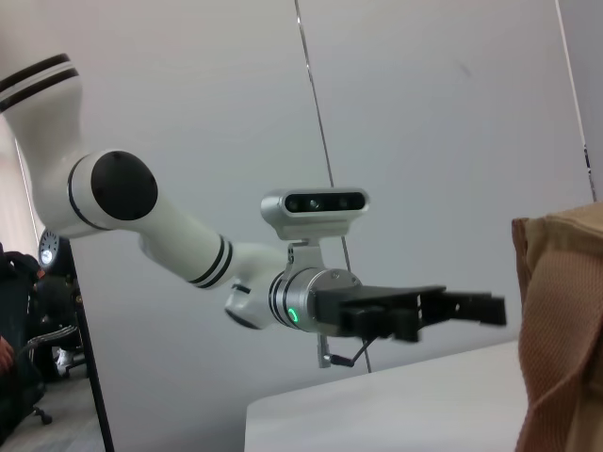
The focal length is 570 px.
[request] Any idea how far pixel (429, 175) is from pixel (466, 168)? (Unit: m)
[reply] 0.063 m
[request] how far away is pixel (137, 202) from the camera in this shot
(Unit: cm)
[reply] 49.7 cm
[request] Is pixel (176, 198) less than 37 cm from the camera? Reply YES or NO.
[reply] NO
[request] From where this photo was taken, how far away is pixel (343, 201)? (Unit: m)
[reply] 0.548 m
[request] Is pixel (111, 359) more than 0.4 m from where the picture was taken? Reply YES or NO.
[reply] YES
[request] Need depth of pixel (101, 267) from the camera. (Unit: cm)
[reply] 85.6 cm
